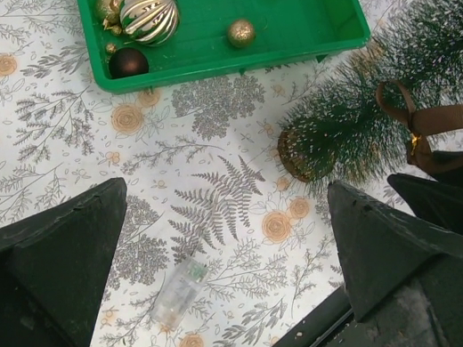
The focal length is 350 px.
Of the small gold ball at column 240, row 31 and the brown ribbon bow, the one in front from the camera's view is the brown ribbon bow.
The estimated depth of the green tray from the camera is fifty-four centimetres.
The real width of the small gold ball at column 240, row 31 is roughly four centimetres.
